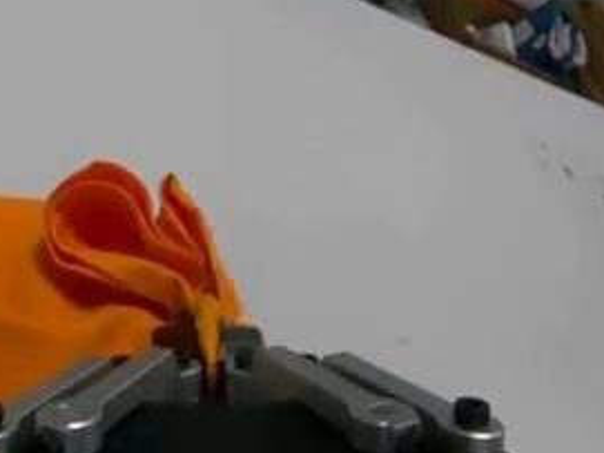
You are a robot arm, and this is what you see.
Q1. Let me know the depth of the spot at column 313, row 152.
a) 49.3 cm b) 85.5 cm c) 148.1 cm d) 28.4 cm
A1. a

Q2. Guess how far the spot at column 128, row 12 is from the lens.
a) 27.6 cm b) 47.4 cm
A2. b

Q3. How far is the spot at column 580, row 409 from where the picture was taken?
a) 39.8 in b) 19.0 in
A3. b

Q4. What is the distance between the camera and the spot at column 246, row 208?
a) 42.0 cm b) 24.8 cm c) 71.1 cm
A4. a

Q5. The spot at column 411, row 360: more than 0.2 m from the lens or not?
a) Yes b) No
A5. a

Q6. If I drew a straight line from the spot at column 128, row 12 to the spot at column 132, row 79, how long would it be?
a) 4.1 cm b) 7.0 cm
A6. b

